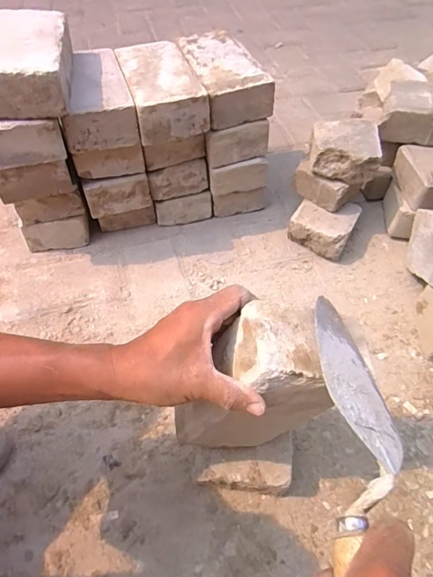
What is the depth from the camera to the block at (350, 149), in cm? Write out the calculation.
Edges: (309, 153), (382, 153)
Physical span across the line of sight ≈ 12.1 cm
Apparent span = 382 − 309 = 73 px
Focal length ≈ 400 px
Depth = focal length × physical span ÷ apparent span = 400 × 12.1 ÷ 73 = 66.3 cm
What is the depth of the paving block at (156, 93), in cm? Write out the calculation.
Edges: (151, 42), (180, 139)
Physical span across the line of sight ≈ 15.9 cm
Apparent span = √((180 − 151)² + (139 − 42)²) = 101 px
Depth = focal length × physical span ÷ apparent span = 400 × 15.9 ÷ 101 = 63.0 cm
